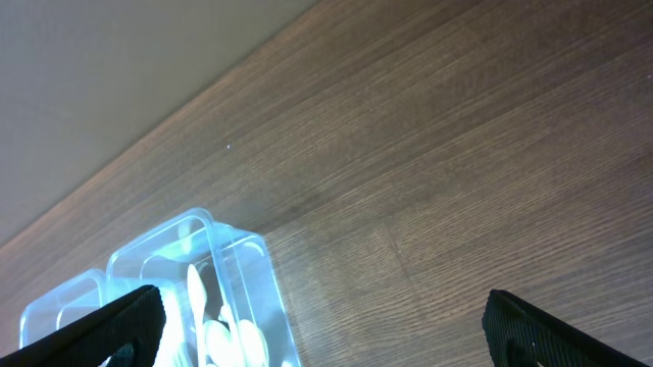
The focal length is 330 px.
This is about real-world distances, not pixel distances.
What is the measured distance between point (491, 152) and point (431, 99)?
0.078 m

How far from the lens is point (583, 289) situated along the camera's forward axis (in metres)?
0.248

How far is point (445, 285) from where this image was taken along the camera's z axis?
11.25 inches

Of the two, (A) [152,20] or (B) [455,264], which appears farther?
(A) [152,20]

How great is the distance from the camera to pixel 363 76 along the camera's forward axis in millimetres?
366

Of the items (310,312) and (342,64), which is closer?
(310,312)

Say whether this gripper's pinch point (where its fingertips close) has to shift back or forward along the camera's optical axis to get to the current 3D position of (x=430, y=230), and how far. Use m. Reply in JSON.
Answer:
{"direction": "forward", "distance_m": 0.206}

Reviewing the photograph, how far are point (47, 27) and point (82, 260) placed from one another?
32.0cm

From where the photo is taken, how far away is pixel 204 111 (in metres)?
0.450

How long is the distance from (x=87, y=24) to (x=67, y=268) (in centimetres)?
35.6

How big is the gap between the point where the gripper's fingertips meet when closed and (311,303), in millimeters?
249

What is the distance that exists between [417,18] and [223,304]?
1.240 ft

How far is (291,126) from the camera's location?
0.389 meters

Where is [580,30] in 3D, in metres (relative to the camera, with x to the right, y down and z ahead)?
(0.229, -0.136, 0.292)

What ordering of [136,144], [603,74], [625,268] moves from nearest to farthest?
[625,268] → [603,74] → [136,144]

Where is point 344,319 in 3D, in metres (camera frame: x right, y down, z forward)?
(0.020, 0.130, 0.313)

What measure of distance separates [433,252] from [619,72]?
215 millimetres

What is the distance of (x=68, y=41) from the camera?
337mm

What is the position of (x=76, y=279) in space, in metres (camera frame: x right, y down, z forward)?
(-0.249, 0.098, 0.330)

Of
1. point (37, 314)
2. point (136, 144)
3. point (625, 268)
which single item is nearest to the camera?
point (625, 268)

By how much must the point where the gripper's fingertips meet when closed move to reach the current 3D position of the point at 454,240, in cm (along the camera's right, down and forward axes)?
(11.6, 1.6, 19.7)

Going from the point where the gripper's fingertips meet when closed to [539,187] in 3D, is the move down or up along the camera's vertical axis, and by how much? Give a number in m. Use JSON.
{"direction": "up", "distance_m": 0.031}

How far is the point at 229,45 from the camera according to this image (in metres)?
0.419

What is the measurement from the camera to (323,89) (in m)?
0.383

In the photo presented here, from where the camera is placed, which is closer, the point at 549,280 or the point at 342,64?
the point at 549,280

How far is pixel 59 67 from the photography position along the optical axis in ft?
1.171

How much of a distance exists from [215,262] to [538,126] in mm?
350
